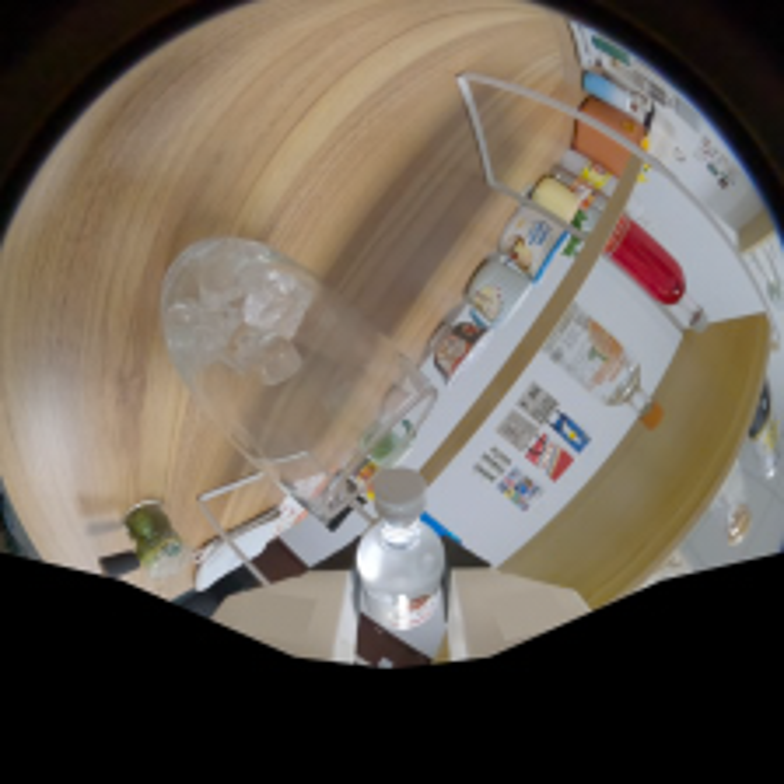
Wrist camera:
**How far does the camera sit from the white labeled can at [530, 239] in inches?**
17.8

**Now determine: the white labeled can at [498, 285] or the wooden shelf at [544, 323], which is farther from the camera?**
white labeled can

